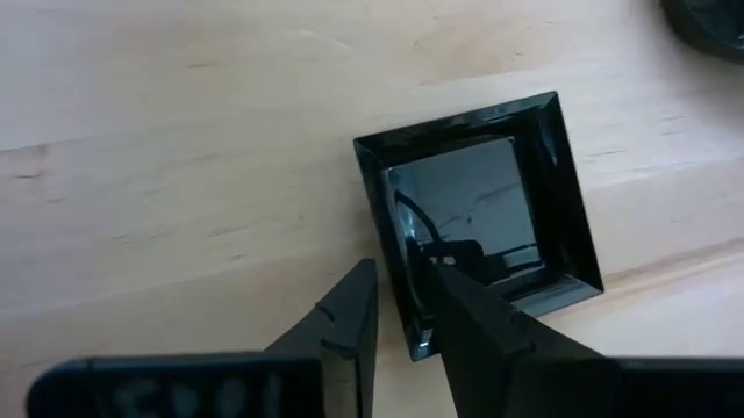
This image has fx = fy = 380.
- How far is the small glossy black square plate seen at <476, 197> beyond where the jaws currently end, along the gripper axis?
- About 13 mm.
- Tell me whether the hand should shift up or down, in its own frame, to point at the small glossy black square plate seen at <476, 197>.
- Up.
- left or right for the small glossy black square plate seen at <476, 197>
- right
